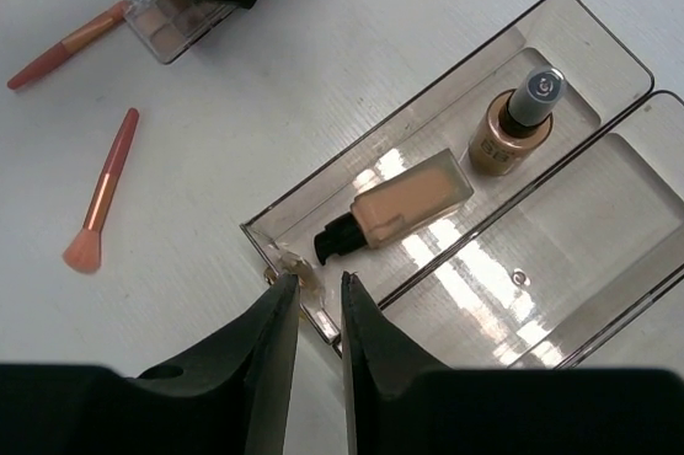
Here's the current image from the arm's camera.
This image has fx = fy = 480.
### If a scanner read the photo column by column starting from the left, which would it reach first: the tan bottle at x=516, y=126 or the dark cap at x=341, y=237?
the dark cap

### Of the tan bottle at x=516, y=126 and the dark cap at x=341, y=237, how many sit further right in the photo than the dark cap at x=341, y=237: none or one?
one

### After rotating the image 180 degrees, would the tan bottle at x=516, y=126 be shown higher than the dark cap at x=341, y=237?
no

